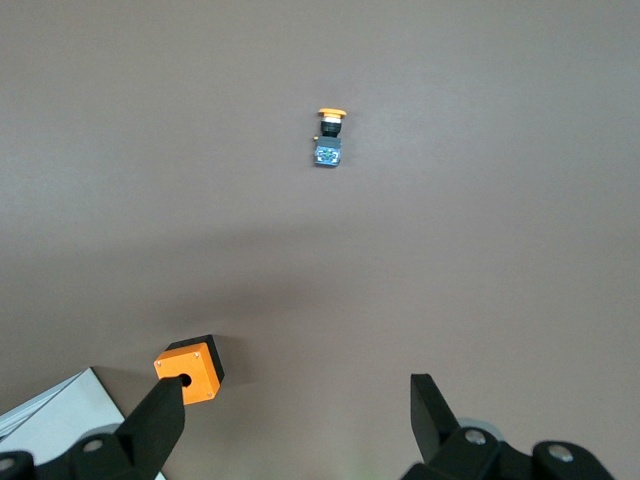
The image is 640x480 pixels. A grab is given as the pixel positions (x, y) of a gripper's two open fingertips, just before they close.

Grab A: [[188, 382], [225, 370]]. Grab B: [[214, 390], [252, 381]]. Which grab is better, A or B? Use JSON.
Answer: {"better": "A", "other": "finger_hits_object"}

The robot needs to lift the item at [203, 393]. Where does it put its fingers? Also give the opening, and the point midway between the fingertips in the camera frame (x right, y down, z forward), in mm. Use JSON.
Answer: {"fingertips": [[182, 374], [226, 361]], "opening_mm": 72, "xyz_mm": [-181, 195, 592]}

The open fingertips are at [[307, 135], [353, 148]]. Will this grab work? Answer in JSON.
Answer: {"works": true}

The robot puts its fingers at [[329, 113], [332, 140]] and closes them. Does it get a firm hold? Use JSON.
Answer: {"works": false, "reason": "finger_hits_object"}

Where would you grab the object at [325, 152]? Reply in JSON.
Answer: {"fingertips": [[311, 137], [347, 140]]}

